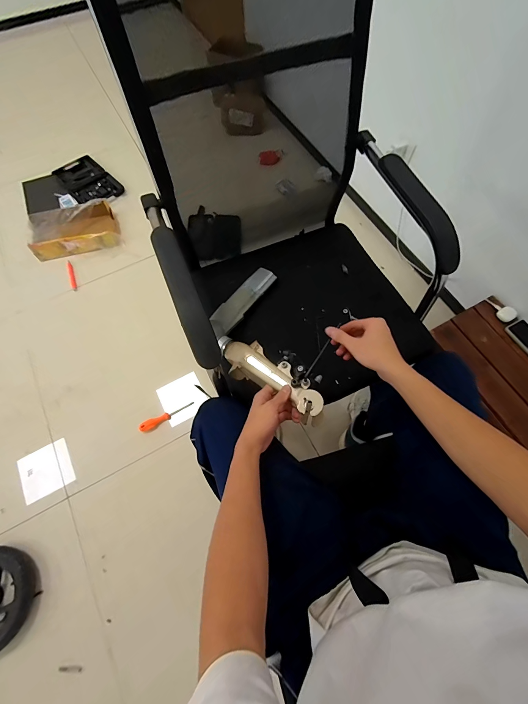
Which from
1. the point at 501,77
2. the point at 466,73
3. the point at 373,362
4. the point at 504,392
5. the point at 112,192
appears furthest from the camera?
the point at 112,192

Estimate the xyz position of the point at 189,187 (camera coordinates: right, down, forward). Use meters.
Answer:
(-0.365, -0.800, 1.439)

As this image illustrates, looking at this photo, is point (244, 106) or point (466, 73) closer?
point (466, 73)

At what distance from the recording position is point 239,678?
0.234 meters

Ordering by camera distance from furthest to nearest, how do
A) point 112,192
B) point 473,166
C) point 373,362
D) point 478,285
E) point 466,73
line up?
1. point 112,192
2. point 478,285
3. point 473,166
4. point 466,73
5. point 373,362

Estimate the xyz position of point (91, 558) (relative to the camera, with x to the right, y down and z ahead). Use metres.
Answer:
(-0.537, 0.645, 0.921)

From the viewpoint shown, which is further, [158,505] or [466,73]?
[158,505]

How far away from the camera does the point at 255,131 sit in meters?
1.615

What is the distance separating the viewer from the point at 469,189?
0.867 m

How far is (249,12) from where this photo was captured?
4.845 ft

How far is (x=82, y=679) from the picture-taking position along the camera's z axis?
2.680ft

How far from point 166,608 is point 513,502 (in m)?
0.970

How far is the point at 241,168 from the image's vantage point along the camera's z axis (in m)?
1.507

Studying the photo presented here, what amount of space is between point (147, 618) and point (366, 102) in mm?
1854

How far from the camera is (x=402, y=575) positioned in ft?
1.294

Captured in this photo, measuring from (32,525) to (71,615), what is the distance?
290 millimetres

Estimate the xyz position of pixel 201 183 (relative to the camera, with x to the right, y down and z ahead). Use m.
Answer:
(-0.307, -0.834, 1.460)

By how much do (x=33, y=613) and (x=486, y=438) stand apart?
4.089 ft

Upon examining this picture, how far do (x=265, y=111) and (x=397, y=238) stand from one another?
0.984m

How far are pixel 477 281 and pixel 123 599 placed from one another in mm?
1567

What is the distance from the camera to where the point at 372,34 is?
0.925 meters

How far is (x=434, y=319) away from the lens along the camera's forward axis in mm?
1277

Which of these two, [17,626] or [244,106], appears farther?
[244,106]
